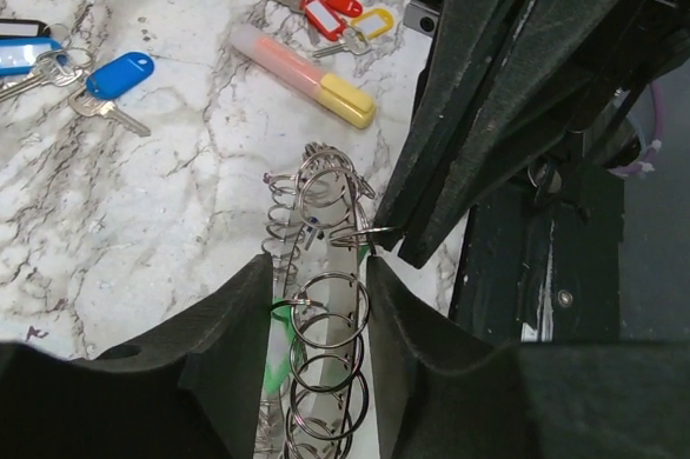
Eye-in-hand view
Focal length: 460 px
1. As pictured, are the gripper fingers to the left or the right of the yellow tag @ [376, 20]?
left
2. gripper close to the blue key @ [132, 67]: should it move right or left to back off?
right
